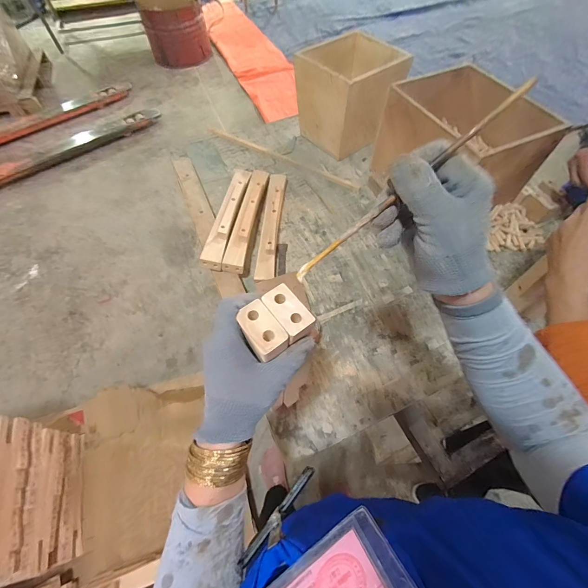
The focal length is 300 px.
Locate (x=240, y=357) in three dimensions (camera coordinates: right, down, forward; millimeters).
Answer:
(-46, 55, 255)

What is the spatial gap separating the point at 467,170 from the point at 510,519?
0.27m

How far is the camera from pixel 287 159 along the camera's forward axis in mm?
965

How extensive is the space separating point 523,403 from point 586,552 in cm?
10.7

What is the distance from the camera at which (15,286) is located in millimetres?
1727

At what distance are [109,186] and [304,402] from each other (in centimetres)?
231.6

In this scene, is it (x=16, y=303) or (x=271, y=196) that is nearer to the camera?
(x=271, y=196)

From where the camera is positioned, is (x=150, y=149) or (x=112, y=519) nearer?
(x=112, y=519)

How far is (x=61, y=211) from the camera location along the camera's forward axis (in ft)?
6.64

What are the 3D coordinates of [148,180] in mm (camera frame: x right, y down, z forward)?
(-1065, -827, 2166)

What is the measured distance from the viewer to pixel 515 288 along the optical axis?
22.50 inches

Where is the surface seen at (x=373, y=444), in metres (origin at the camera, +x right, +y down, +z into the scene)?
(0.340, 0.641, 1.264)

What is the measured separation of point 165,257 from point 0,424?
3.667 feet

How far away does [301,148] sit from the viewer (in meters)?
0.98

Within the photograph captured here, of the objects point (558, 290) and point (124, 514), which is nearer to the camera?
point (558, 290)

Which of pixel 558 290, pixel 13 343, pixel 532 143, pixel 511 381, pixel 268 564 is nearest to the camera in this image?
pixel 268 564

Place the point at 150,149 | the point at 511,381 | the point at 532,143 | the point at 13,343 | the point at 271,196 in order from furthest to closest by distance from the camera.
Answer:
the point at 150,149 > the point at 13,343 > the point at 271,196 > the point at 532,143 > the point at 511,381

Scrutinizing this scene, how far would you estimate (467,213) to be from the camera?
203mm

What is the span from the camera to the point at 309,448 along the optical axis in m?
0.55

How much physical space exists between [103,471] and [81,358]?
0.60 m

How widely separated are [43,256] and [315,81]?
1.94 m

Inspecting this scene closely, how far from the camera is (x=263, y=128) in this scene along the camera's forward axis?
1.08m

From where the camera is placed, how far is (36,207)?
2048 millimetres
